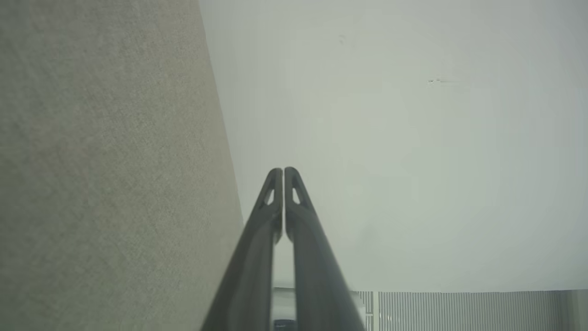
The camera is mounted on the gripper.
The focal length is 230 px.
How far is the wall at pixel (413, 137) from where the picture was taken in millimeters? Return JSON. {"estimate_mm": 547}
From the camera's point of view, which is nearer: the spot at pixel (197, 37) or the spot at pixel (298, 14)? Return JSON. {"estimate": "spot at pixel (197, 37)"}
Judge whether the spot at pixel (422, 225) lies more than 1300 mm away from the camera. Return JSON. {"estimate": false}
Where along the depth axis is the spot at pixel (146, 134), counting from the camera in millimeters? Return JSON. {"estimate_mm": 183}
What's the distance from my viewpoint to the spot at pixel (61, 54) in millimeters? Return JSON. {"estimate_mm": 116}
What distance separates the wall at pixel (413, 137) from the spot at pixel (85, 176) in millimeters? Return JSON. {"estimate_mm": 594}
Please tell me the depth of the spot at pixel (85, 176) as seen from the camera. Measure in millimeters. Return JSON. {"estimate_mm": 133}
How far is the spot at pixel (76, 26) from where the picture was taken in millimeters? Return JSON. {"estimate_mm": 123}
